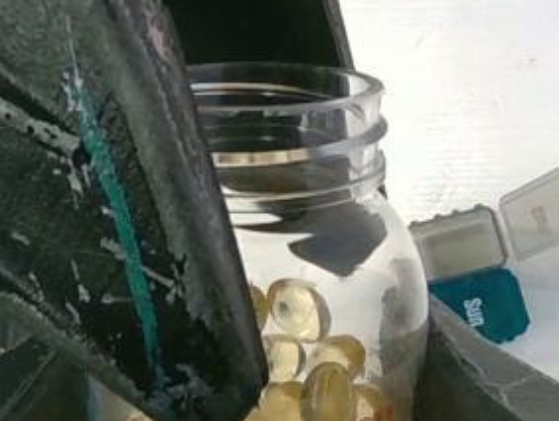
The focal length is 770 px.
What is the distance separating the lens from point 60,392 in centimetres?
9.8

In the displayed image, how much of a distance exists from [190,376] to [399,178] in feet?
0.94

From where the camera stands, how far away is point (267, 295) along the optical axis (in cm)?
9.1

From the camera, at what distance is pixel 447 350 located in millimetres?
107

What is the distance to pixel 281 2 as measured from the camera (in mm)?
123

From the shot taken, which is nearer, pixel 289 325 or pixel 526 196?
pixel 289 325

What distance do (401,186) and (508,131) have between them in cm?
5.4

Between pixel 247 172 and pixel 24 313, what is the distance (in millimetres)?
30

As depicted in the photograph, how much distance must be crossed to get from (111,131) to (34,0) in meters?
0.01

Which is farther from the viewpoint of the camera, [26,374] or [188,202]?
[26,374]

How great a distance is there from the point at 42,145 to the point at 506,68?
32.0cm

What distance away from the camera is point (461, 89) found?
0.36 metres

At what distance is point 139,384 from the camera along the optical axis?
8.4 cm

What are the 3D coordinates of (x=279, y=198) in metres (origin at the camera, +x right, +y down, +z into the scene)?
(0.000, -0.001, 0.094)

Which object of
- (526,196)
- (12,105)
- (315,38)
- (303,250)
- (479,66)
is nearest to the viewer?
(12,105)

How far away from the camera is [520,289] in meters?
0.31

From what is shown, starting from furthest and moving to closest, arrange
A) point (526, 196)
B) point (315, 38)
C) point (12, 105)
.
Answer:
1. point (526, 196)
2. point (315, 38)
3. point (12, 105)

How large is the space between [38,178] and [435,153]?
298mm

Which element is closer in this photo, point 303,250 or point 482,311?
point 303,250

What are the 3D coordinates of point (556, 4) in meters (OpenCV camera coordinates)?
(0.130, -0.097, 0.363)

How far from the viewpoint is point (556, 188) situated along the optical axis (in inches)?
11.68

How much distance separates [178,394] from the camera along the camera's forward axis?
83 millimetres

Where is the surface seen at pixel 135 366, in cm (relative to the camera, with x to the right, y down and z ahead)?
(-1.6, 1.7, 8.3)
